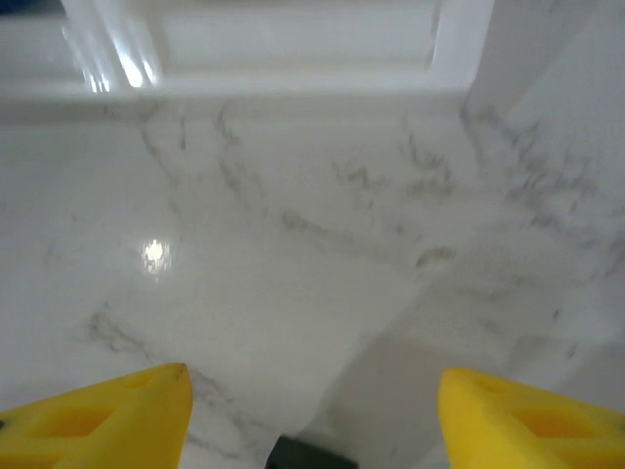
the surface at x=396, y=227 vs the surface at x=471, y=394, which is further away surface at x=396, y=227
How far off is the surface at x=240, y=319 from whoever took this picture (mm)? 158
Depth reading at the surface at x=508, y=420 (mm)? 65
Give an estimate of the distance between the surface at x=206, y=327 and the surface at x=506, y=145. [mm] 141
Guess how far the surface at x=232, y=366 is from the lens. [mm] 157
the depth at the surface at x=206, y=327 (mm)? 160
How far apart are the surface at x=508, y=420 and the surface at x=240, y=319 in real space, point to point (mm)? 112
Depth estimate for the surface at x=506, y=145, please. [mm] 149
